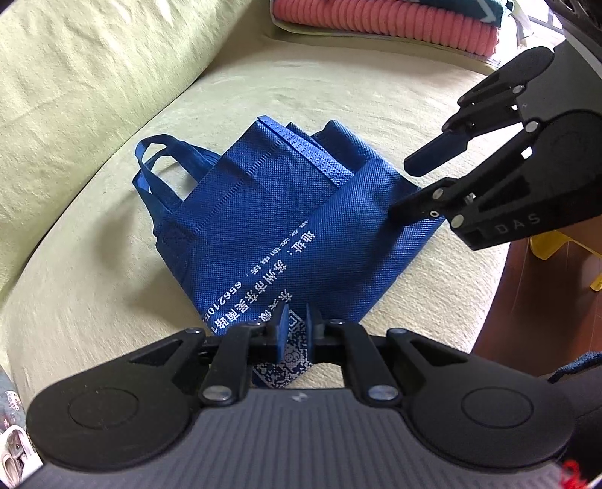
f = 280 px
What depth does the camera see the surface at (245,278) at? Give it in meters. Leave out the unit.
0.160
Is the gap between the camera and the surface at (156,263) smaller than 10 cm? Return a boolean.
false
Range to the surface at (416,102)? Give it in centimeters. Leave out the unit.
26.2
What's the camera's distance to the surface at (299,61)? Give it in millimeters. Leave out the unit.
365
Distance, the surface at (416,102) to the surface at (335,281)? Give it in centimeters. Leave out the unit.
23.5
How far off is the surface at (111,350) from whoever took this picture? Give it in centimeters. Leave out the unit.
17.4
